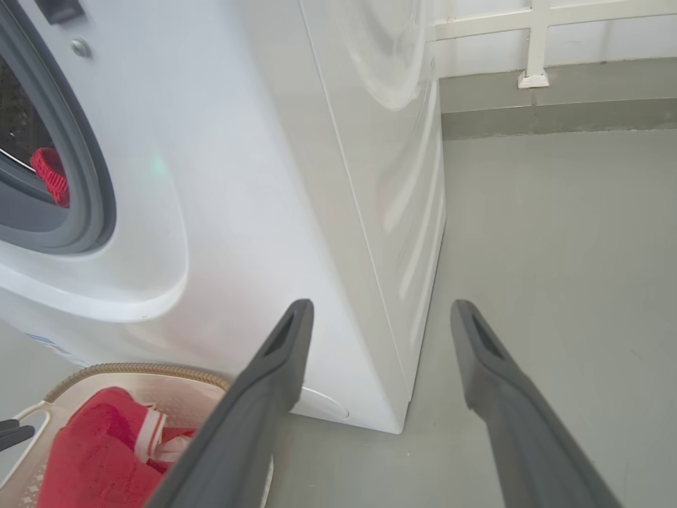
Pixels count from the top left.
Question: For the log: distance between pixel column 493, row 46 and the low kerb at pixel column 624, row 106? (in cm)
Answer: 32.8

Question: How much farther off is pixel column 417, row 416 than pixel column 161, row 239? (in cm)
Answer: 14.3

Question: how far is it pixel column 417, row 416 to pixel column 380, row 423
(in cm)
Answer: 6.5

Question: How far back is pixel column 493, row 46 relative to pixel column 398, row 485, as seen by the camera? (in cm)
Answer: 43.7

Question: I wonder if the low kerb at pixel column 624, row 106 is further away from the camera than pixel column 380, row 423.
Answer: yes

Question: Please tell me the depth of pixel column 383, row 300 as seen from the camera. (in cm)
Answer: 28.5

Question: Along the viewing direction, how far away is pixel column 290, row 176? (in cm)
Answer: 15.7

